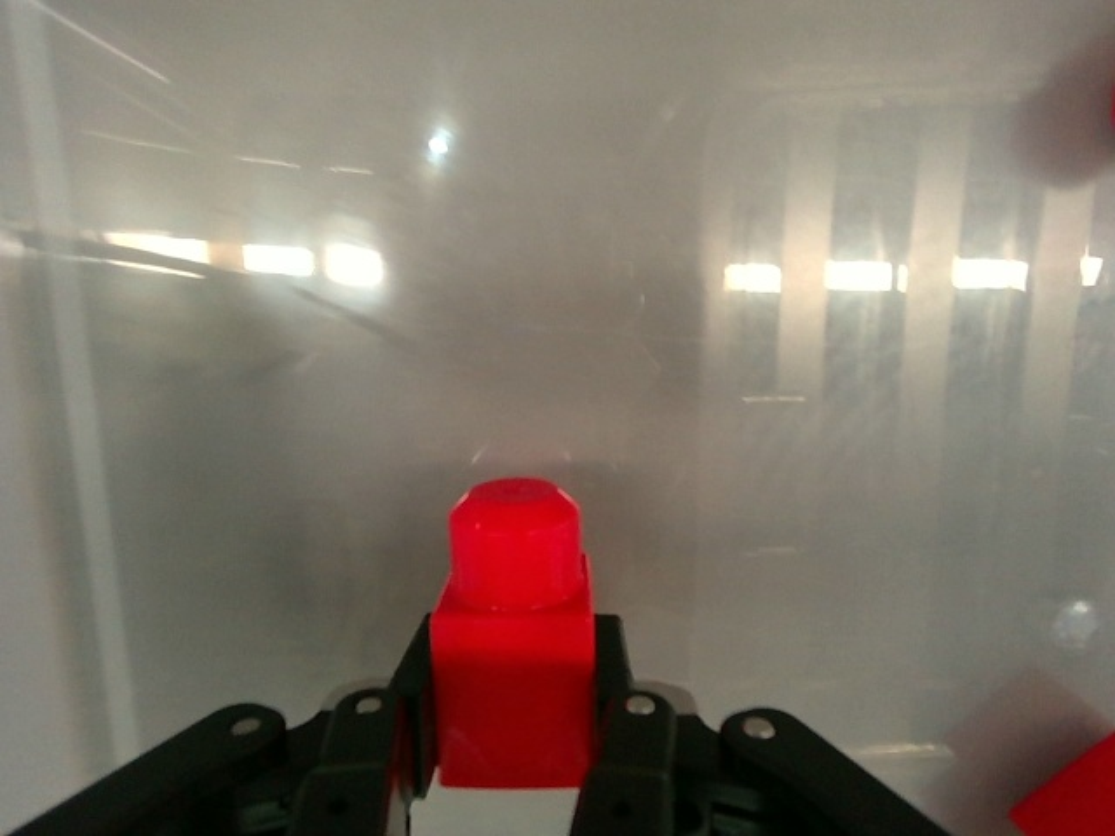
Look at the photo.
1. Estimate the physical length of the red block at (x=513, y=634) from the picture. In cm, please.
Around 6.0 centimeters, longest side.
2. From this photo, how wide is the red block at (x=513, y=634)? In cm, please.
Probably around 3.0 centimeters.
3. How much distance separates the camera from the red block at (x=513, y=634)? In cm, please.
Depth: 12.7 centimeters.
